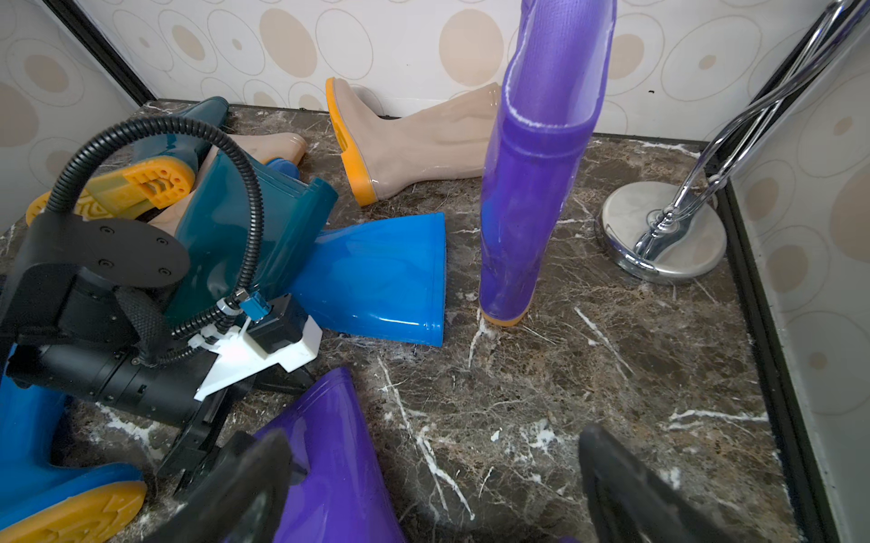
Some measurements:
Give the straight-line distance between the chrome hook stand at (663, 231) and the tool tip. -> 41.2 centimetres.
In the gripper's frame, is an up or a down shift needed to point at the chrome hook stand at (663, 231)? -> Down.
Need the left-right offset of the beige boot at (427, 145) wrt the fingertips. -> 1.3 centimetres to the left.
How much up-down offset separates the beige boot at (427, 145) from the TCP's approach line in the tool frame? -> 3.9 centimetres up.
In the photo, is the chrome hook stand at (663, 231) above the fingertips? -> Yes.
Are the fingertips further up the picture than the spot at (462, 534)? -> Yes.
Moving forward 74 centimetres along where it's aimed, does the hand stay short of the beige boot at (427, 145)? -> No.
